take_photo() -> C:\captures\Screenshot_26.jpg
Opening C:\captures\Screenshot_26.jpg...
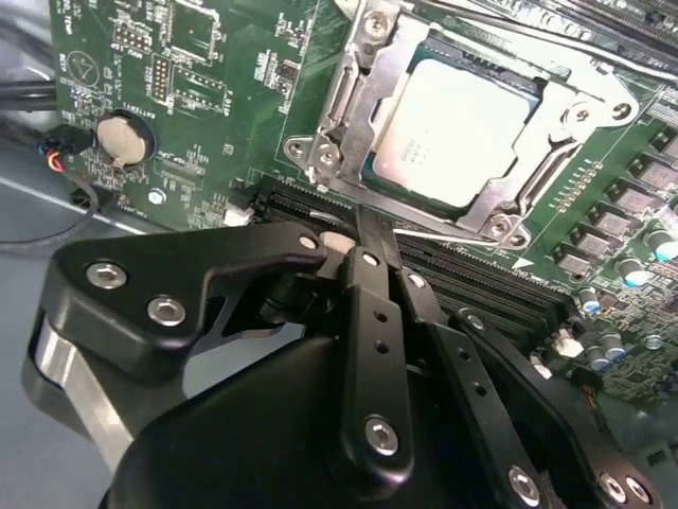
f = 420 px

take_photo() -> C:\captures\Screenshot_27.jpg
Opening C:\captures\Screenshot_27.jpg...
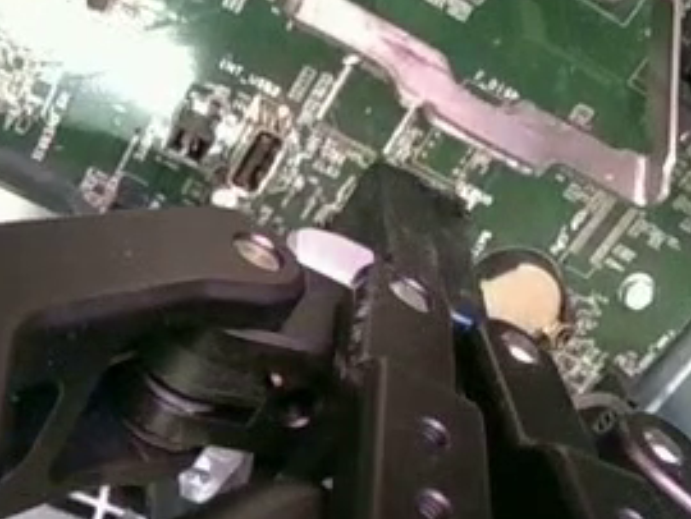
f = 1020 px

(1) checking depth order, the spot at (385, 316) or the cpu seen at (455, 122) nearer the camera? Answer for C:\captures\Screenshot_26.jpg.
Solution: The spot at (385, 316).
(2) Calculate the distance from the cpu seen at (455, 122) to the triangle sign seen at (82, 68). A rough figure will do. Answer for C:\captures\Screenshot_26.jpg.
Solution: 14 centimetres.
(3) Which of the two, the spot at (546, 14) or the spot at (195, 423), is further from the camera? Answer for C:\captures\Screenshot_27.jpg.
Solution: The spot at (546, 14).
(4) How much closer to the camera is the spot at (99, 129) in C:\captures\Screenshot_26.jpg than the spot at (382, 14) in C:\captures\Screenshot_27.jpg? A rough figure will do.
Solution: 3 centimetres.
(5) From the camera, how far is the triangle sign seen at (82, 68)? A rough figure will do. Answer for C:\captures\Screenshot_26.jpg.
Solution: 16 centimetres.
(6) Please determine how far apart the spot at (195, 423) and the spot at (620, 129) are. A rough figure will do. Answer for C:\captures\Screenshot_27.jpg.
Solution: 13 centimetres.
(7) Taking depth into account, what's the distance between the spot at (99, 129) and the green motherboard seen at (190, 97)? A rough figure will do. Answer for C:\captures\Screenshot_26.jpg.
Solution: 4 centimetres.
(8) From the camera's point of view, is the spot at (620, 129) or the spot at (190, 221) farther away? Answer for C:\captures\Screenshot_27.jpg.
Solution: The spot at (620, 129).
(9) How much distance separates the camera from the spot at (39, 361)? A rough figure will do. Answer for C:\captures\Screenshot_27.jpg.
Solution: 9 centimetres.
